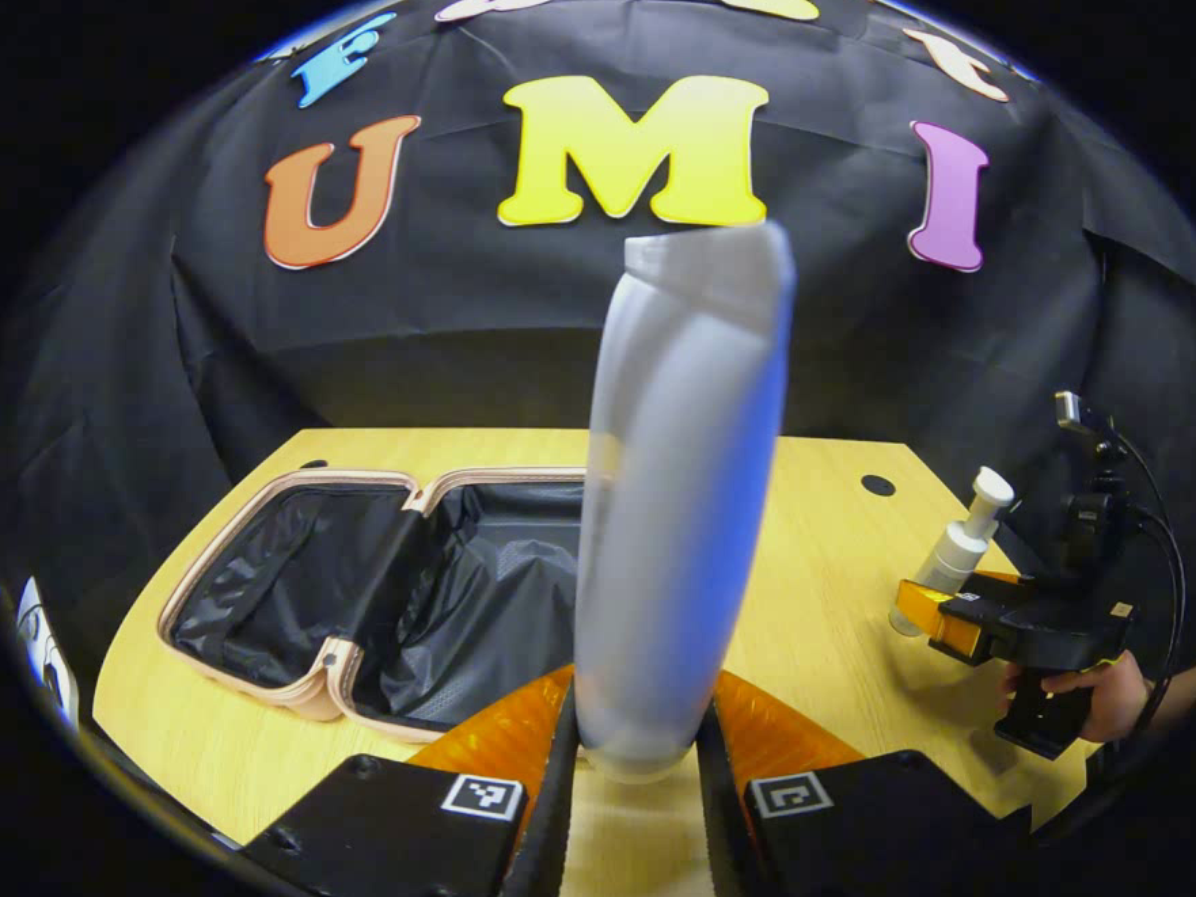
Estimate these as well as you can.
Find the depth of the white tube seen at 698,322.
Approximately 63 mm
Tell me if the white tube seen at 698,322 is wider than 20 mm.
Yes
